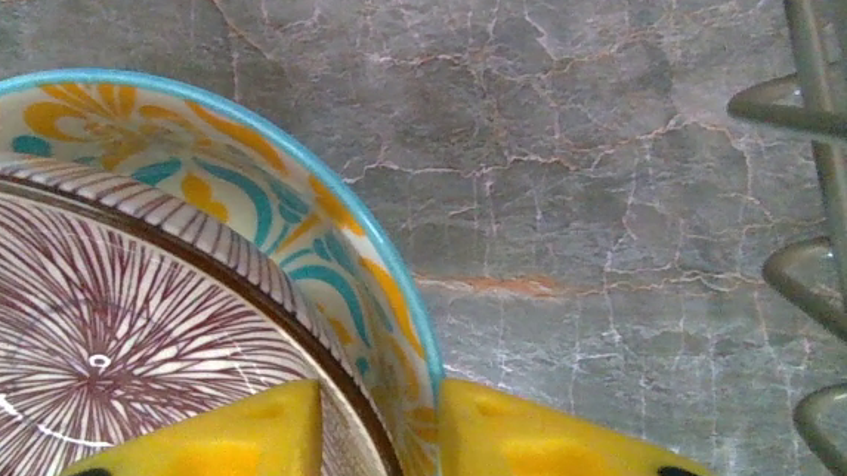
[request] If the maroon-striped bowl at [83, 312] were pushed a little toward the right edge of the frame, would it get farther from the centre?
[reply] no
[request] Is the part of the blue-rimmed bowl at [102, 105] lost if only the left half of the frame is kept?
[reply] no
